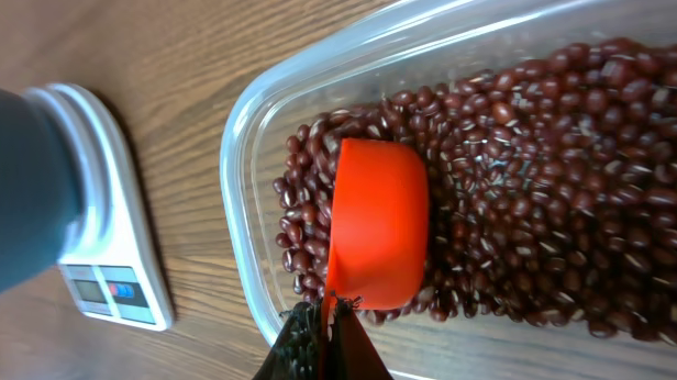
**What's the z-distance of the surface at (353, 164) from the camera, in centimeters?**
It's about 11.8 centimeters away.

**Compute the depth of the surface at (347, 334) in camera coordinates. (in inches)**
2.9 inches or so.

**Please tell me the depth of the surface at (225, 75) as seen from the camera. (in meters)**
It's 0.221 meters away.

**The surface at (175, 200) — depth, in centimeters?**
That's 27.2 centimeters.

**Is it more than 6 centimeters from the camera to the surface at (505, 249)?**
yes

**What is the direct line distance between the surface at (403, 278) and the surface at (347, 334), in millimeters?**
They're about 48 millimeters apart.

